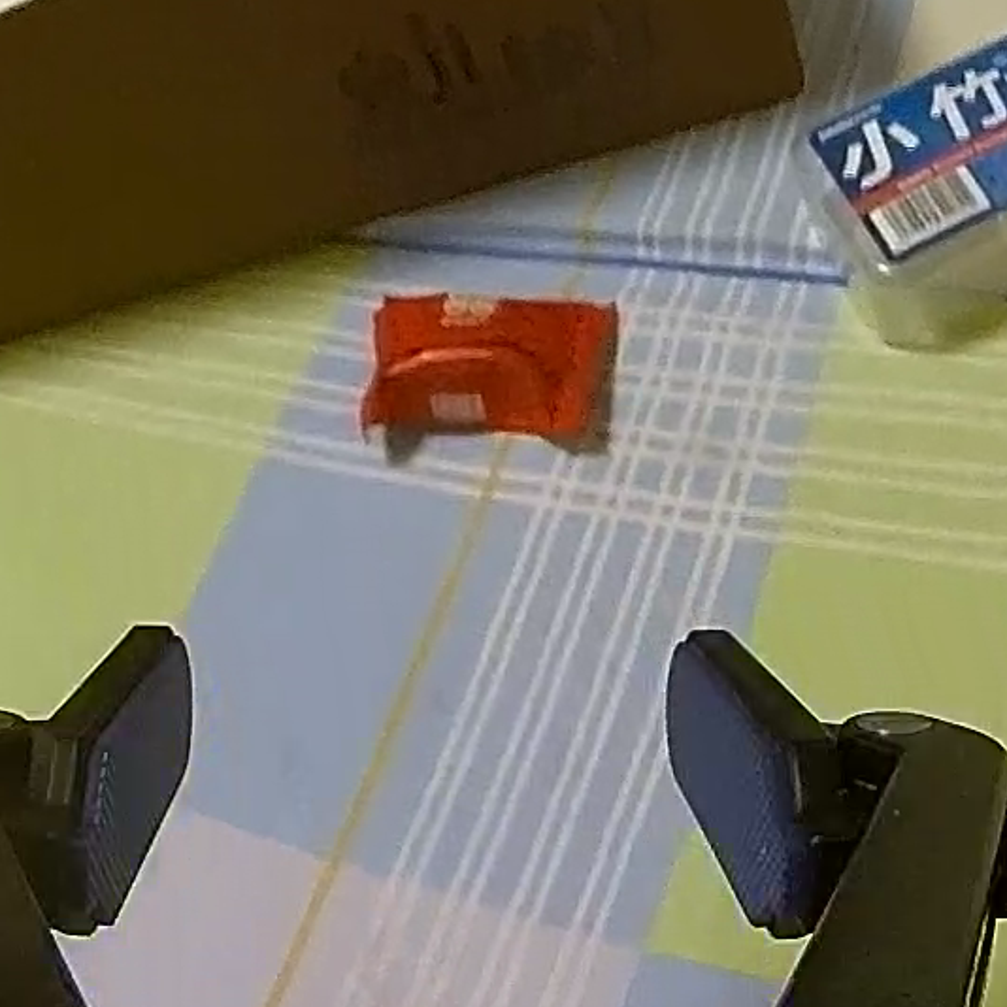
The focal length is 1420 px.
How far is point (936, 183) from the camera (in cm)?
32.4
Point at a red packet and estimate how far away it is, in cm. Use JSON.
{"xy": [487, 363], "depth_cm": 35.8}
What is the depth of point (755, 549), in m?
0.322
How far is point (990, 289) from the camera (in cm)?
32.7
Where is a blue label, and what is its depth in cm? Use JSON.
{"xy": [992, 174], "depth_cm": 31.9}
